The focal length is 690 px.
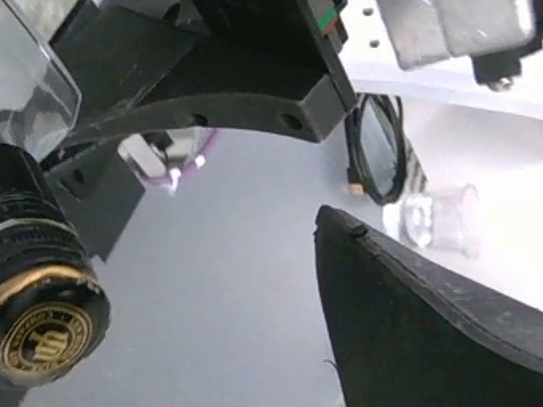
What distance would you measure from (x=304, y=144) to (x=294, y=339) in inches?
7.48

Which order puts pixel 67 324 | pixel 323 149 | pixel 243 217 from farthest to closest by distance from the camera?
pixel 323 149, pixel 243 217, pixel 67 324

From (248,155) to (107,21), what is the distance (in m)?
0.38

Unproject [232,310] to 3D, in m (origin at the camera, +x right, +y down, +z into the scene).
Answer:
(-0.035, 0.089, 0.594)

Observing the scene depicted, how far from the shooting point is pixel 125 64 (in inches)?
8.72

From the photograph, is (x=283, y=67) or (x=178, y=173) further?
(x=178, y=173)

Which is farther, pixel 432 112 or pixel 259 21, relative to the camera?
pixel 432 112

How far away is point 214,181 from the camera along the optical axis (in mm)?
573

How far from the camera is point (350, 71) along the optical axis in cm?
38.1

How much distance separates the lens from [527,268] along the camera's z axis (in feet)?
2.69

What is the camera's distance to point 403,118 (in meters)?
0.91

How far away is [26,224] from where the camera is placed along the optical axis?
0.423ft

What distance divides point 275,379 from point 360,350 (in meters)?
0.54

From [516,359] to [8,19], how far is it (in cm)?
14.7

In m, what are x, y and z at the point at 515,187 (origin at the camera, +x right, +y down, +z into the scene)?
(0.269, -0.021, 0.844)

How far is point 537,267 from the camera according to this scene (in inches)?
32.17

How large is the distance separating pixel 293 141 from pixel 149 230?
231mm

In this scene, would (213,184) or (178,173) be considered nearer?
(178,173)

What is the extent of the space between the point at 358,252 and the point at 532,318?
3.6cm

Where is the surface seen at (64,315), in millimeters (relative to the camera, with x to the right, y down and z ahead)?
(-38, 21, 124)

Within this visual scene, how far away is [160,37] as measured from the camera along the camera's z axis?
22.4 centimetres

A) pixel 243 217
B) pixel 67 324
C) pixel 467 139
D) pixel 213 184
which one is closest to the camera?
pixel 67 324

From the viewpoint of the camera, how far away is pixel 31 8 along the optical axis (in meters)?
0.41
